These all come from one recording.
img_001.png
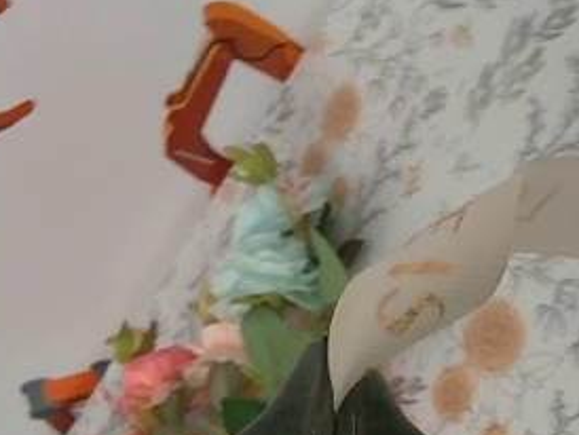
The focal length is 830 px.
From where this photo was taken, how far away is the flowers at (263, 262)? 48.5 centimeters.
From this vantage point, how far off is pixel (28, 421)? 82.0 centimeters.
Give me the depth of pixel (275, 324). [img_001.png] 50.0 centimeters.
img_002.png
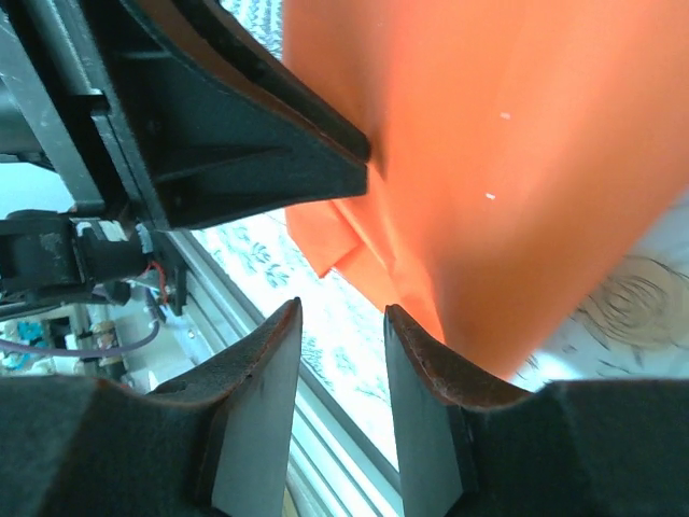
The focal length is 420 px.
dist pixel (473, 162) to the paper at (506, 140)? 1.3 centimeters.
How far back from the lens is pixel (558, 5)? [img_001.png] 43.2 centimeters.
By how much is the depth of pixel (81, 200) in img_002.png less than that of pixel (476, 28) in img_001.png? 33.3 centimeters.
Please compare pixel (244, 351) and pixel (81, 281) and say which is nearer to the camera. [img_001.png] Pixel (244, 351).
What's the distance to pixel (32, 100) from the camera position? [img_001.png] 58.0 centimeters.
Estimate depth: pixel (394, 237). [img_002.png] 17.8 centimeters.
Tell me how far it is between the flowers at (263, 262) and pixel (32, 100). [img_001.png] 21.3 centimeters.
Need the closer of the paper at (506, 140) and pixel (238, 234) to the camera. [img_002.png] The paper at (506, 140).
